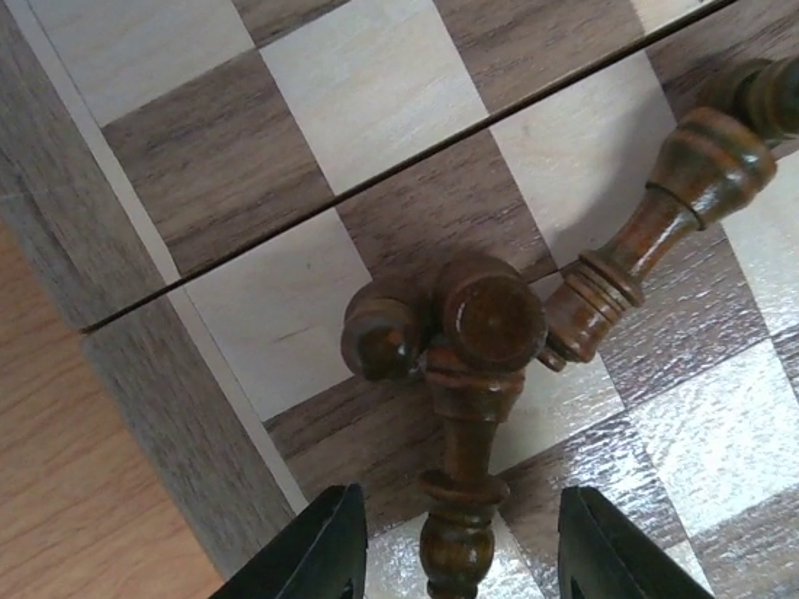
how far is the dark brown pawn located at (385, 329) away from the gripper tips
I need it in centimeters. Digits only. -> 3.9
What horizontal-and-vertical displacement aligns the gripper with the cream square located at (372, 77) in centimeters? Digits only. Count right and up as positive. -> -1.6, 6.8
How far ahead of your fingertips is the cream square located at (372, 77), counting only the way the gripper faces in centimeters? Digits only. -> 3.4
